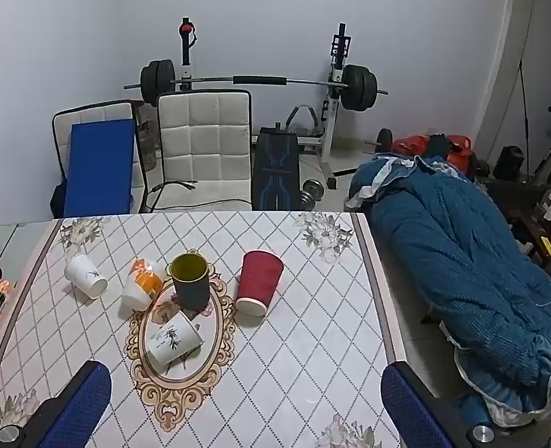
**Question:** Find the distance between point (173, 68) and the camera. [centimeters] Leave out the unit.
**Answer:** 196.6

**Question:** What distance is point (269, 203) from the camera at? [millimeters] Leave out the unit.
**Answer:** 1855

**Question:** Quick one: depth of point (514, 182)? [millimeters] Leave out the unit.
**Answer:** 2681

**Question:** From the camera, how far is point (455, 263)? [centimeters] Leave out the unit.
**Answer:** 127.2

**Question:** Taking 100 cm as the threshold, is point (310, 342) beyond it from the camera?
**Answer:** no

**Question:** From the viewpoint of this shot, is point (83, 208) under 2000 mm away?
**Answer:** yes

